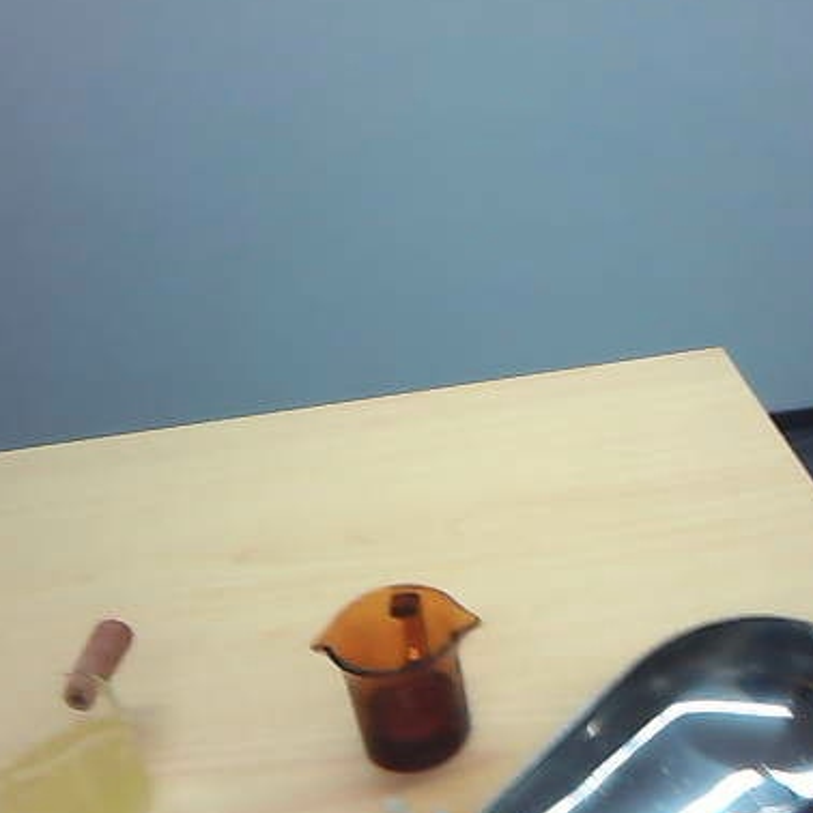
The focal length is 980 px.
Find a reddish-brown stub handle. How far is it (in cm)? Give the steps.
Pixel: (108, 639)
Endpoints: (70, 706), (121, 621)
Apparent size = √((121 − 70)² + (706 − 621)²) = 99 px
Physical size ≈ 4.6 cm
Distance from the camera = focal length × physical size ÷ apparent size = 980 × 4.6 ÷ 99 = 45.5 cm
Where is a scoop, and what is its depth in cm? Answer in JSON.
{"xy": [740, 777], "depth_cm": 37.8}
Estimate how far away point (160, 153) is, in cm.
164.1
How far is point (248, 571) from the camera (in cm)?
57.4
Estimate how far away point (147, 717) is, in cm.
47.8
